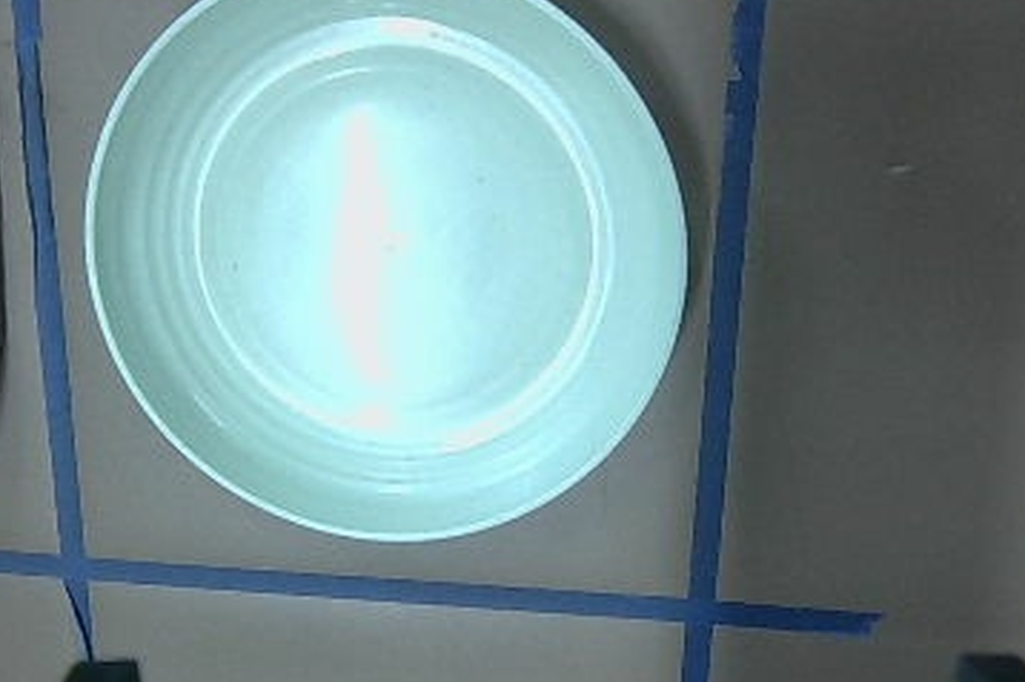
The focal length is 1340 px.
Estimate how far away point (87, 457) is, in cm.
49.8
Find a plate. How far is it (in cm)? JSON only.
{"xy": [387, 219], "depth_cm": 44.6}
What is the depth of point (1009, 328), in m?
0.436
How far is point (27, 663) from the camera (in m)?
0.532
